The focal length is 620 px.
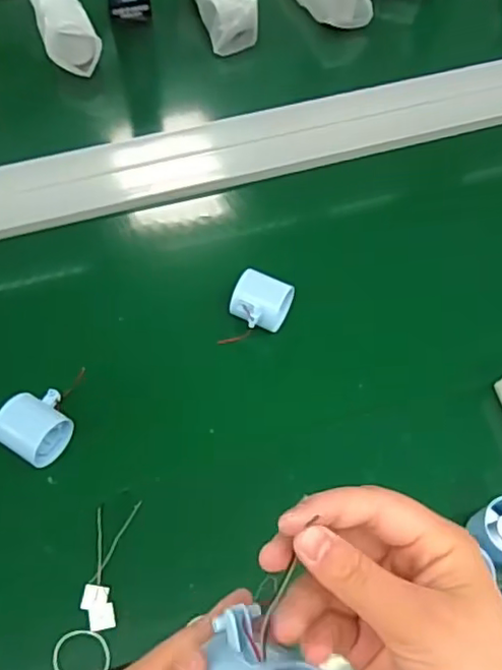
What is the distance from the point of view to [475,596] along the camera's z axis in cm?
21.7

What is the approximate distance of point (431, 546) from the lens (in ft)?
0.75

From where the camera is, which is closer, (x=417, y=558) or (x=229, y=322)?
(x=417, y=558)

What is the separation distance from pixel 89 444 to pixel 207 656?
0.41 metres

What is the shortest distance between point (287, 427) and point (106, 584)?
0.879 ft

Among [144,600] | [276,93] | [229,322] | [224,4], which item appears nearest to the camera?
[144,600]

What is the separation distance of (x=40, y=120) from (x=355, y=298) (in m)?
1.10

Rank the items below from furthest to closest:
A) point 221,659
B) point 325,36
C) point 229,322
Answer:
point 325,36
point 229,322
point 221,659

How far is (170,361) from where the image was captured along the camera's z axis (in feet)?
2.27

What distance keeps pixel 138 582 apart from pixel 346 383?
31.7cm

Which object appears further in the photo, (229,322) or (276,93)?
(276,93)

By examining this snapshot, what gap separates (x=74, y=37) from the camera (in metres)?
0.89

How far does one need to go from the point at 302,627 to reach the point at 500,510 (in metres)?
0.41

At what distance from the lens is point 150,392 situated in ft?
2.22

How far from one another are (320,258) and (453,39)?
808mm

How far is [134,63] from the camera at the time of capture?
3.388ft

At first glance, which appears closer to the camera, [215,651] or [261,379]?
[215,651]

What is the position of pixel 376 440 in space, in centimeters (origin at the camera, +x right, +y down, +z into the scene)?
(13.6, 11.5, 66.5)

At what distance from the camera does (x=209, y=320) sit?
2.361 feet

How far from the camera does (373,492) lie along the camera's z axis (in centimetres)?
22.7

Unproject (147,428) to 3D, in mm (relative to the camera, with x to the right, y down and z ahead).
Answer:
(-111, 102, 663)

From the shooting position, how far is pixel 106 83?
1062 millimetres

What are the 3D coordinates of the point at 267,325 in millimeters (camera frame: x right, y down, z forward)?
(18, -8, 673)
